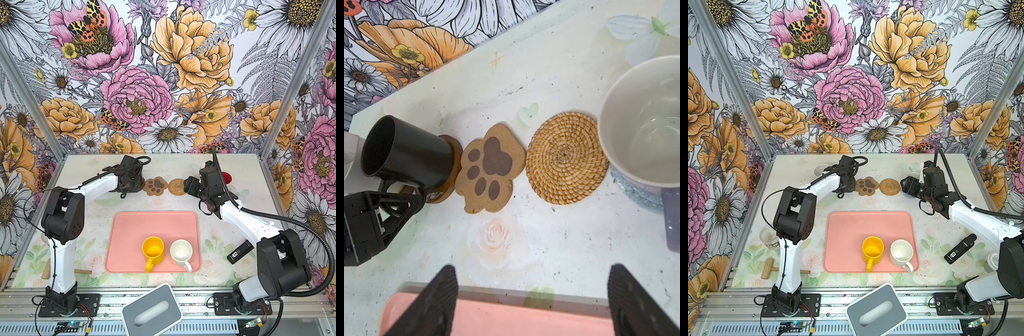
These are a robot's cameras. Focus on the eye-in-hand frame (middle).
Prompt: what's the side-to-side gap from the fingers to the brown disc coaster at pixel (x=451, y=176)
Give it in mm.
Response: 121mm left

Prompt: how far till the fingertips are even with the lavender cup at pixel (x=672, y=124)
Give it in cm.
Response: Roughly 14.5cm

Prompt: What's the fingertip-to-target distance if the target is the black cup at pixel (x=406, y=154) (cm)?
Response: Roughly 27.1cm

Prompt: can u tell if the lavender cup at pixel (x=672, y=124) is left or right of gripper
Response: Right

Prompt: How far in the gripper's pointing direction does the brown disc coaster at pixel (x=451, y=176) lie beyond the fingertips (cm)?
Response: Roughly 24.5cm

